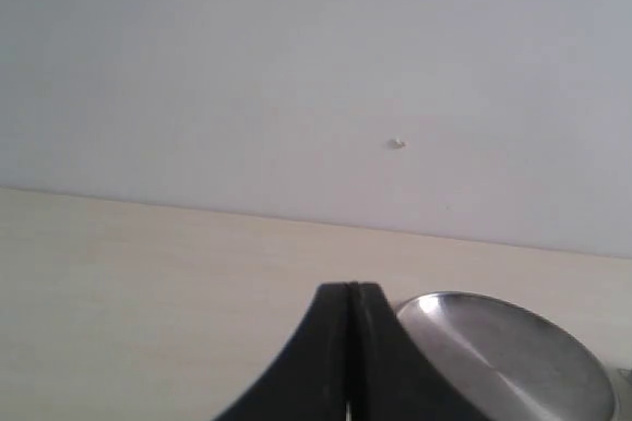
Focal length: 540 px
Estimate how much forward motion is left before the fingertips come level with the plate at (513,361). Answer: 30.5 centimetres
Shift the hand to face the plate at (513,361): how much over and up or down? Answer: 15.1 centimetres to the right; 25.9 centimetres down
